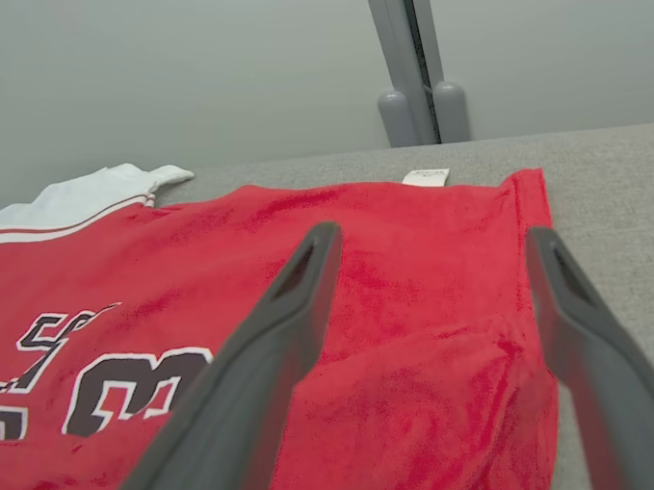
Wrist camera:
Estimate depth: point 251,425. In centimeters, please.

I'd estimate 6.8 centimeters.

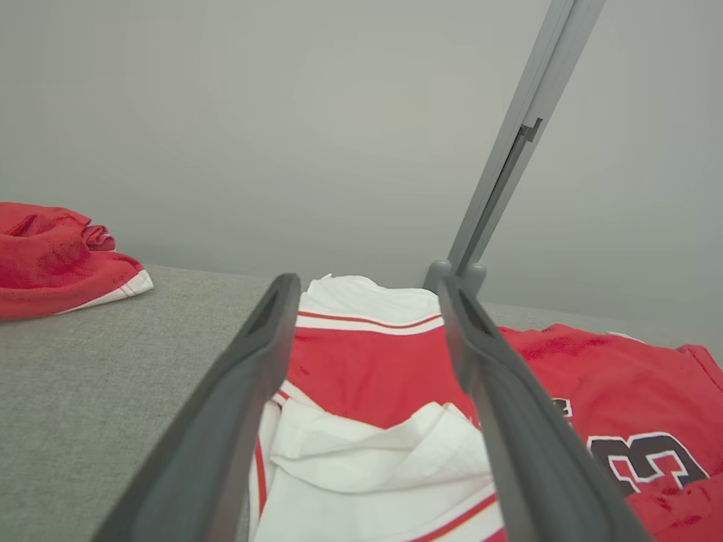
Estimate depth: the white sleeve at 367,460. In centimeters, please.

I'd estimate 19.9 centimeters.

